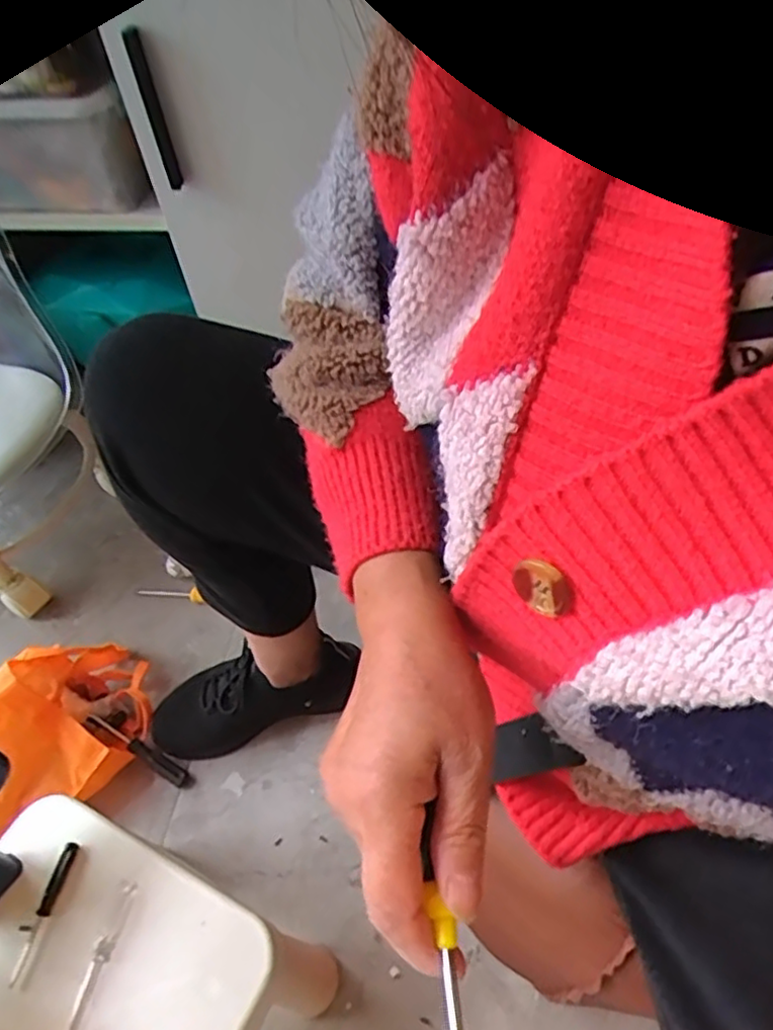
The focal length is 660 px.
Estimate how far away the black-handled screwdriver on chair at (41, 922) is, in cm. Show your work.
Edge pixels: (68, 842), (9, 987)
Real span: about 10.9 cm
Apparent span = sqrt((68 - 9)^2 + (987 - 842)^2) = 157 px
Depth = focal length * real span / apparent span = 660 * 10.9 / 157 = 45.8 cm
